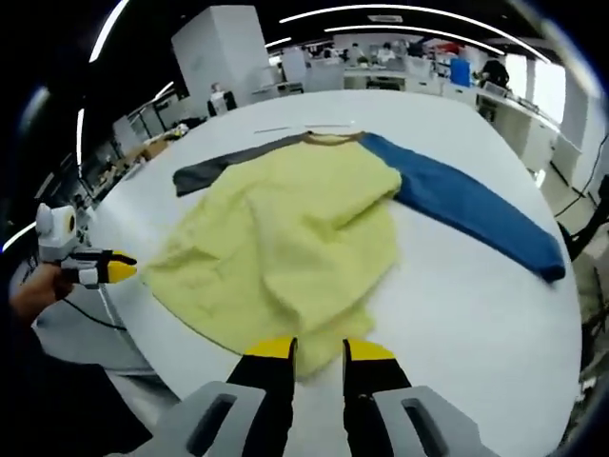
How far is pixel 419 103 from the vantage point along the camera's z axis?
20.80 inches

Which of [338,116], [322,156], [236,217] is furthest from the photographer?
[338,116]

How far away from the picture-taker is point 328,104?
0.60 meters

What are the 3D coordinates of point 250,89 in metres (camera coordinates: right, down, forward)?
(-0.902, -2.181, 2.104)

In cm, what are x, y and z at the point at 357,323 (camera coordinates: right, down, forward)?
(3.3, 6.1, 14.8)

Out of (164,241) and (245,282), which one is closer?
(245,282)

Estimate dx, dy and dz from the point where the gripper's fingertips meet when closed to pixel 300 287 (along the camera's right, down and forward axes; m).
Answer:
(-0.024, -0.021, 0.037)

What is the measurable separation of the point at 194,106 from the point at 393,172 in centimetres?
362.0

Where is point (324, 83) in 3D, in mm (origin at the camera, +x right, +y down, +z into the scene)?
(83, -1511, 1434)

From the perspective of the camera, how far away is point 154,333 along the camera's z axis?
6.63 inches

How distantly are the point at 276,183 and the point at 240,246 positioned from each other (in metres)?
0.12

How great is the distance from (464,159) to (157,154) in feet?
4.87

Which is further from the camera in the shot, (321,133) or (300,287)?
(321,133)

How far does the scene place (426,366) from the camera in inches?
4.54

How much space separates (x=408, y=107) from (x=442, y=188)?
48.2 centimetres

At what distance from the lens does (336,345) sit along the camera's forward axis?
14.1 centimetres

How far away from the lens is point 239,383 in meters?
0.06

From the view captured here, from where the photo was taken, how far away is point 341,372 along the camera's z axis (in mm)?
127

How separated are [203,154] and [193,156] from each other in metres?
0.06

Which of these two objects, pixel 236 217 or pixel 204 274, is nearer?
pixel 204 274

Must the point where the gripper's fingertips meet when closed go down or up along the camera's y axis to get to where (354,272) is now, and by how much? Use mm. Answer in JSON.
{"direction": "up", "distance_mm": 32}

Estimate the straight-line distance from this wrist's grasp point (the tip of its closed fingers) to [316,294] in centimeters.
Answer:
3.6

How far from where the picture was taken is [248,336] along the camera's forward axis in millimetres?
156

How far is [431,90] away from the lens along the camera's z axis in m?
1.34

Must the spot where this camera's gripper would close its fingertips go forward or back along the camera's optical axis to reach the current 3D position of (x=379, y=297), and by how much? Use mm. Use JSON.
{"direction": "forward", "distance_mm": 32}

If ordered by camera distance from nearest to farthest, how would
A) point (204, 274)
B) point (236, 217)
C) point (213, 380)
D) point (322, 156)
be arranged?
1. point (213, 380)
2. point (204, 274)
3. point (236, 217)
4. point (322, 156)
